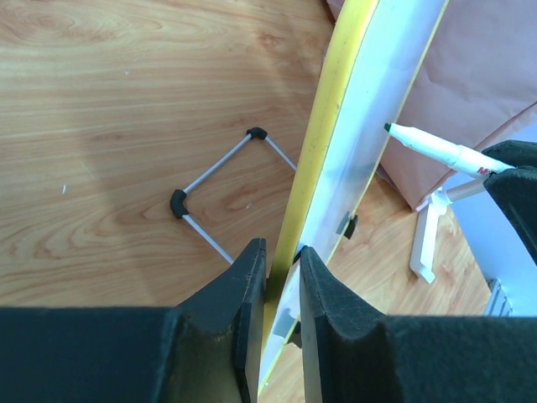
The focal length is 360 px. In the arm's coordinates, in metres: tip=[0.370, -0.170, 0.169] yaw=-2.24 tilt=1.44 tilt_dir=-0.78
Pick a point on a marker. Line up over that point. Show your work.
Marker: at (464, 159)
Spot straight below the gripper: (282, 250)
Offset right in the image ≈ 0.037 m
Offset up in the image ≈ 0.028 m
Image right, in the arm's axes = (cos(yaw), sin(yaw)) = (cos(-2.24), sin(-2.24)) = (-0.620, -0.784)
Image up, in the arm's axes = (-sin(yaw), cos(yaw)) = (0.784, -0.620)
Move = offset right · image right + offset up · image up = 0.037 · (-0.620, -0.784) + 0.028 · (0.784, -0.620) = (-0.001, -0.046) m
New position = tip + move = (0.370, -0.170) + (-0.001, -0.046) = (0.369, -0.216) m
Length of the move = √((-0.001)² + (-0.046)²) = 0.046 m
Already lined up (within 0.02 m)? 0.046 ≥ 0.02, so no
